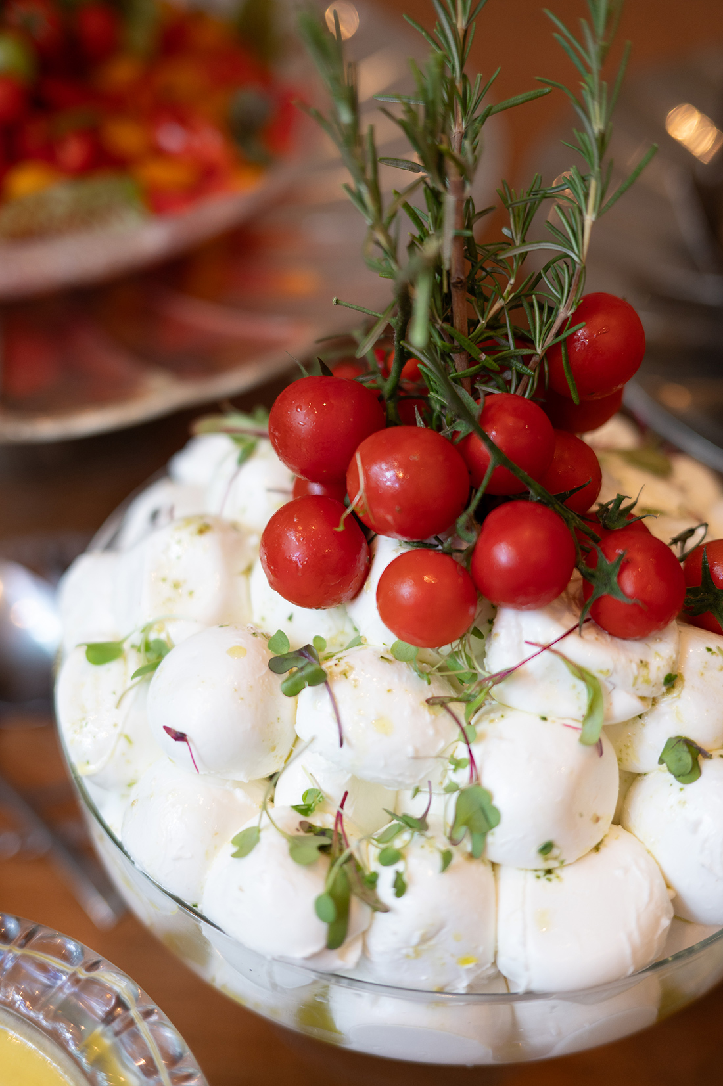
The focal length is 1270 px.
In this photo, does the mozzarella ball near (585, 650) lie less than 20 inches from the point the shot was taken from? Yes or no? yes
In this photo, does the red cherry tomato near (408, 482) lie less than 19 inches from the point the shot was taken from? Yes or no? yes
In this photo, does the green sprout leaf near (474, 818) lie less than 6 inches from the point the shot was taken from? Yes or no? no
